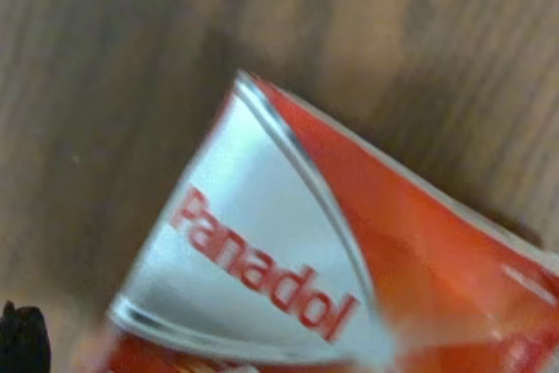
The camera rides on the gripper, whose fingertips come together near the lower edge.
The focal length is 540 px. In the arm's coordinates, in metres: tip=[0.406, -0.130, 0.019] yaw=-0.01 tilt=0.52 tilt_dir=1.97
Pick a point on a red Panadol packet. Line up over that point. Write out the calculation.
Red Panadol packet: at (342, 321)
Going straight down, the gripper lands at: (309, 355)
Offset right in the picture ≈ 0.007 m
Offset up in the picture ≈ 0.008 m
Picture right, in the arm's axes = (cos(yaw), sin(yaw)) = (cos(-0.01), sin(-0.01)) = (1.000, -0.010)
Picture up, in the arm's axes = (-sin(yaw), cos(yaw)) = (0.010, 1.000)
Move = offset right · picture right + offset up · picture up = 0.007 · (1.000, -0.010) + 0.008 · (0.010, 1.000) = (0.007, 0.008) m
Goal = tip + move = (0.406, -0.130) + (0.007, 0.008) = (0.413, -0.122) m
Distance to move = √(0.007² + 0.008²) = 0.011 m
Already lined up (within 0.02 m)? 0.011 < 0.02, so yes
